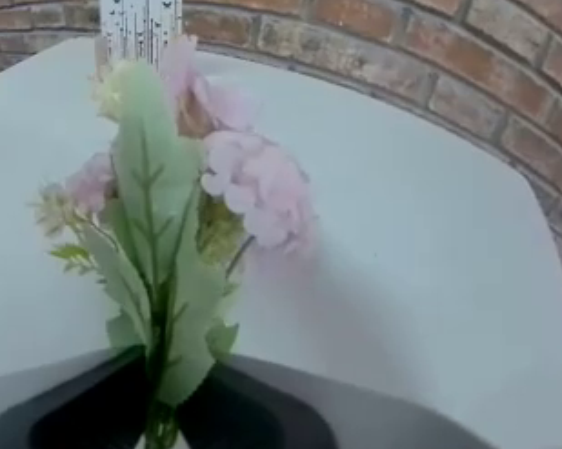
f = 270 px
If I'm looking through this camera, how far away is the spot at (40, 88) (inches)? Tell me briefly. Depth: 9.0 inches.
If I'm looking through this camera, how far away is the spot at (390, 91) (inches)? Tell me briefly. Depth: 14.4 inches.
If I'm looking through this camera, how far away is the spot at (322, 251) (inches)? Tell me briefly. Depth: 7.7 inches.
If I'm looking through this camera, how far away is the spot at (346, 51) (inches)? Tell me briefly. Depth: 13.4 inches.
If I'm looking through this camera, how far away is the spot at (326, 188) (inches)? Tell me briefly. Depth: 9.3 inches.
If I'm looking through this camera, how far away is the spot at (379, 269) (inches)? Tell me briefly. Depth: 7.9 inches.
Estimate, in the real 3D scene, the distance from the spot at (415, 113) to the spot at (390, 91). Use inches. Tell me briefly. Close to 1.9 inches.
